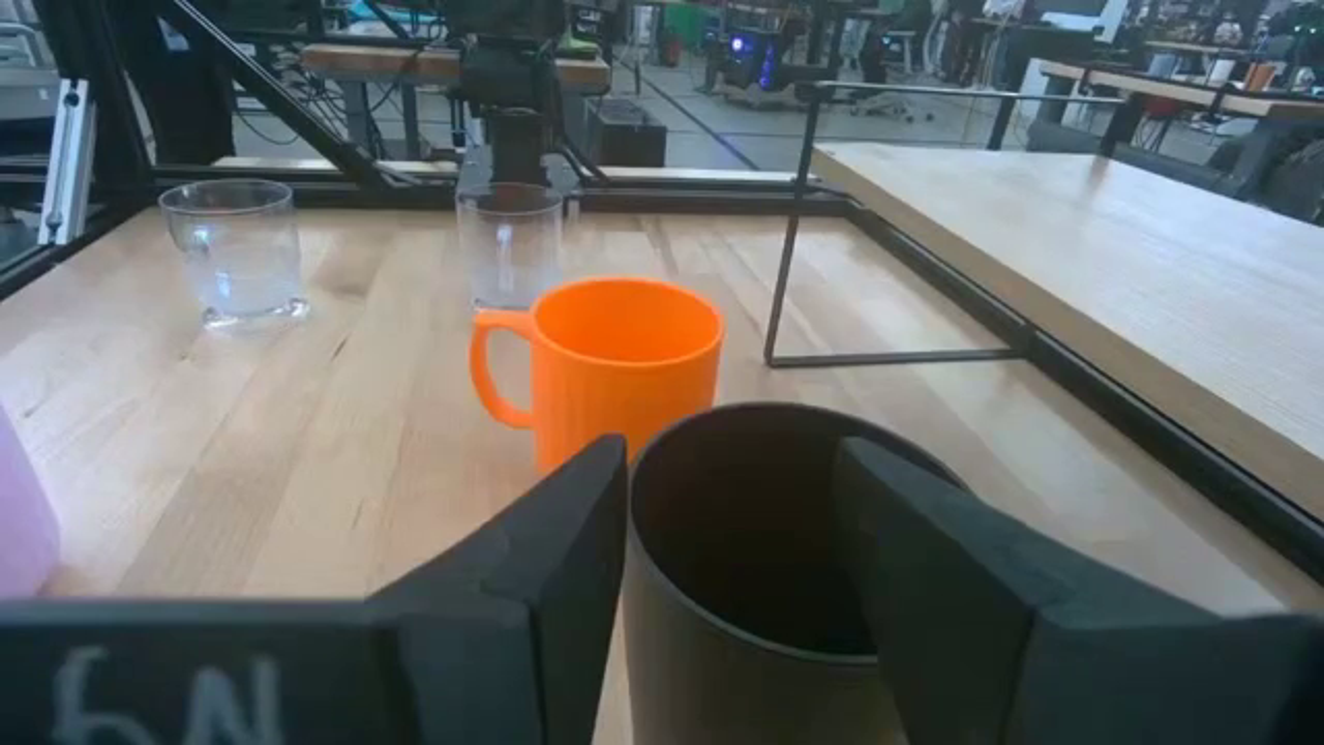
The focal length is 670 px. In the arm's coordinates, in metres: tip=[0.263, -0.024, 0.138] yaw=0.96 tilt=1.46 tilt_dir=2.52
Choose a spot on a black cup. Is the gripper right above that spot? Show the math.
Black cup: at (756, 549)
Spot straight below the gripper: below the image
Error right in the image ≈ 0.018 m
Error up in the image ≈ 0.046 m
Image right, in the arm's axes = (cos(yaw), sin(yaw)) = (cos(0.96), sin(0.96)) = (0.574, 0.819)
Image up, in the arm's axes = (-sin(yaw), cos(yaw)) = (-0.819, 0.574)
Move = error right × image right + error up × image up = 0.018 × (0.574, 0.819) + 0.046 × (-0.819, 0.574) = (-0.027, 0.041) m
Goal = tip + move = (0.263, -0.024) + (-0.027, 0.041) = (0.236, 0.017) m
Distance to move = √((-0.027)² + 0.041²) = 0.049 m
Lined up (within 0.02 m)? 0.049 ≥ 0.02, so no
